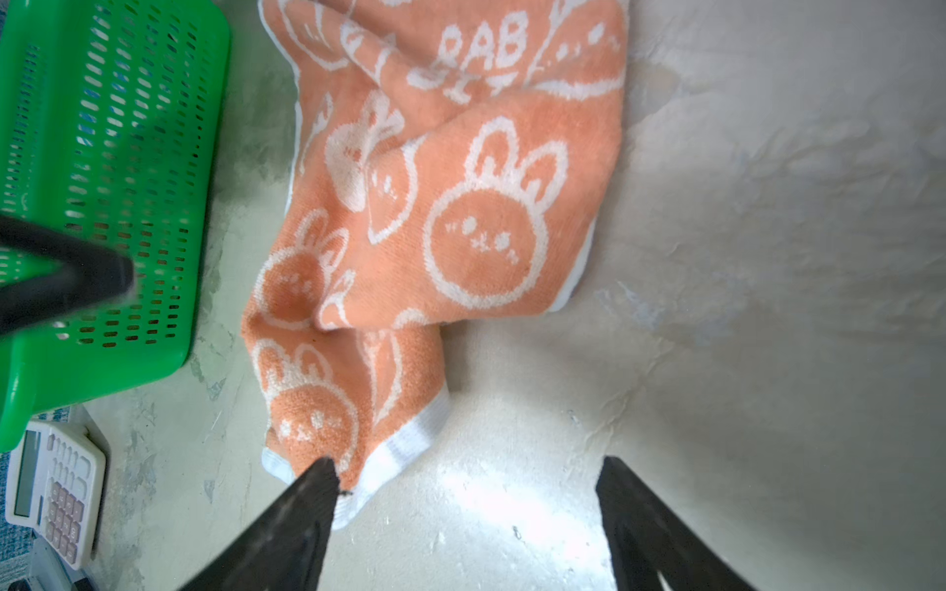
Q1. wrist cam: the basket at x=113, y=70 above or below the jaws' center line, how far
Round it.
A1. 0.11 m up

Q2. Straight-line distance, gripper fingertips to the towel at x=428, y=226? Round it.
A2. about 0.09 m

Q3. How far laterally do the gripper fingers have to travel to be aligned with the basket? Round it.
A3. 0.23 m to the left

Q4. Is the gripper going to be short of the basket even after moving 0.1 m in the direction it points? Yes or no?
A4. yes

